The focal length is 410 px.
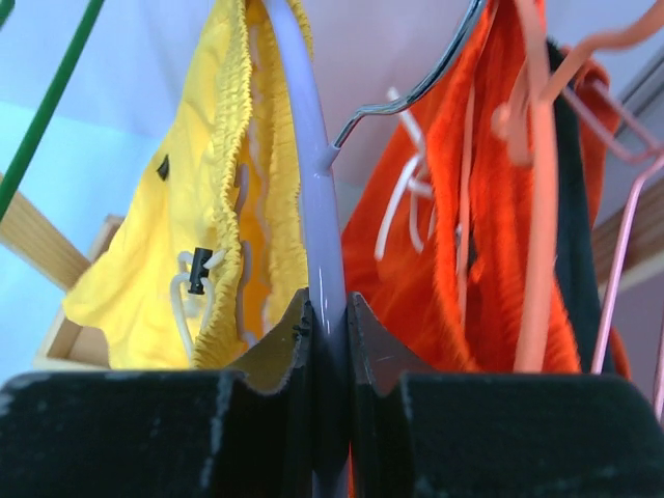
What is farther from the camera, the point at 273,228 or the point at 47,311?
the point at 47,311

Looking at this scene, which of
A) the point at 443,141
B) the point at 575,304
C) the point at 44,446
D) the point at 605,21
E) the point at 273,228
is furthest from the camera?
the point at 605,21

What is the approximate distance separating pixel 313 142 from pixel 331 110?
504 mm

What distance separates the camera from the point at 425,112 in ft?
0.914

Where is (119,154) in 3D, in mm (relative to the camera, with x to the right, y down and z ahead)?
(-400, -180, 743)

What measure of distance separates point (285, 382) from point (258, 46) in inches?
7.64

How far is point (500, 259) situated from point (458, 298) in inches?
1.67

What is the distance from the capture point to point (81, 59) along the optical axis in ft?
2.072

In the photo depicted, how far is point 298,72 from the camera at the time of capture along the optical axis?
0.501 ft

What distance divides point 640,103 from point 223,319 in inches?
20.76

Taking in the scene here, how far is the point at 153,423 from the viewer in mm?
32

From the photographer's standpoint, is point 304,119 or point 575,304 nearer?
point 304,119

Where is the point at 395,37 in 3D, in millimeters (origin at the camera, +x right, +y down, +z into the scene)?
(72, -259, 489)

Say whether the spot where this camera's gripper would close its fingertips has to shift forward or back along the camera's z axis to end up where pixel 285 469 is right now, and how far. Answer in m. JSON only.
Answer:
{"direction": "back", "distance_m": 0.083}

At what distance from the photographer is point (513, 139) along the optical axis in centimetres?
19.3

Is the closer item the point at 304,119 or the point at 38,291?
the point at 304,119

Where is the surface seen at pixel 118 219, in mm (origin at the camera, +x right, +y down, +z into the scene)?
(-337, -50, 624)

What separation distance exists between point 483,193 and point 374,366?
7.93 inches

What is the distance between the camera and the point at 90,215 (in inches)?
26.75

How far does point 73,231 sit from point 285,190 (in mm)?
613

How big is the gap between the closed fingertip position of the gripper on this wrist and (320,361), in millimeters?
38

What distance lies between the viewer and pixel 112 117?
737 millimetres

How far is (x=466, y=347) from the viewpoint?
0.174 metres

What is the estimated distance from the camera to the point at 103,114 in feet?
2.418

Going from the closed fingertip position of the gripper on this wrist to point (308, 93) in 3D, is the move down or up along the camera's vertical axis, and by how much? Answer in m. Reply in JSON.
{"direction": "up", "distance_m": 0.075}

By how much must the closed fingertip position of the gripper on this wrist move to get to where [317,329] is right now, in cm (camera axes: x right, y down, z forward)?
(-0.4, 0.6, -3.0)

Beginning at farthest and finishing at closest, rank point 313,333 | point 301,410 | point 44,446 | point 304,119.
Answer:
point 304,119
point 313,333
point 301,410
point 44,446
